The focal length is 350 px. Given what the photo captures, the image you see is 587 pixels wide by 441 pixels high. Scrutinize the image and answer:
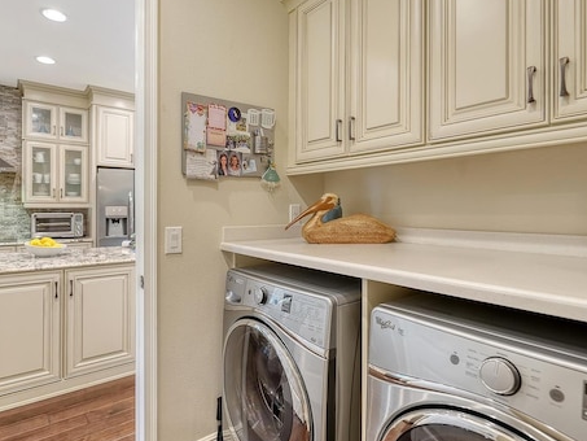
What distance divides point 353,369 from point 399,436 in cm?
24

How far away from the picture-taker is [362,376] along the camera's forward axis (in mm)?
1044

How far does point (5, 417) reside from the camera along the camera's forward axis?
1.98 metres

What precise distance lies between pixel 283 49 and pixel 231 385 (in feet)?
5.51

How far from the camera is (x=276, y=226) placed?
6.05 ft

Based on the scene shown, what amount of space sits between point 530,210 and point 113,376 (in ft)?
8.97

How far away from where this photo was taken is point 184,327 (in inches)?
60.1

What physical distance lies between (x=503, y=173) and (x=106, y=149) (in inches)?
165

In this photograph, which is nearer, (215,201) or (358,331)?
(358,331)

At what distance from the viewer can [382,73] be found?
1.44m

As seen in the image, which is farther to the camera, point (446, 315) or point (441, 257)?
point (441, 257)

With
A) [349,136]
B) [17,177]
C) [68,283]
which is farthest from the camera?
[17,177]

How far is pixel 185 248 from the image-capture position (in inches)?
59.8

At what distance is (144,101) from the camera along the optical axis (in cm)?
140

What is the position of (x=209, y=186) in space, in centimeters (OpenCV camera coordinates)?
(-40, -16, 159)

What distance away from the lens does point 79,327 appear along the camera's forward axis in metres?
2.28

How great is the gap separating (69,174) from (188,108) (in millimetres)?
3473

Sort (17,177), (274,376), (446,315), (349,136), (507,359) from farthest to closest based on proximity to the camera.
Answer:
(17,177), (349,136), (274,376), (446,315), (507,359)

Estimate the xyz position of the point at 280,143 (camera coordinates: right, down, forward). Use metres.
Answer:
(-0.08, -0.41, 1.85)

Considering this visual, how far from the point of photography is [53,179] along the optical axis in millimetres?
3962

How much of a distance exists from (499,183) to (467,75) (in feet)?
1.55

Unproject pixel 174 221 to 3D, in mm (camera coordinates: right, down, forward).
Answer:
(-529, 2, 1483)

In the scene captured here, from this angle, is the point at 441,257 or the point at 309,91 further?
the point at 309,91
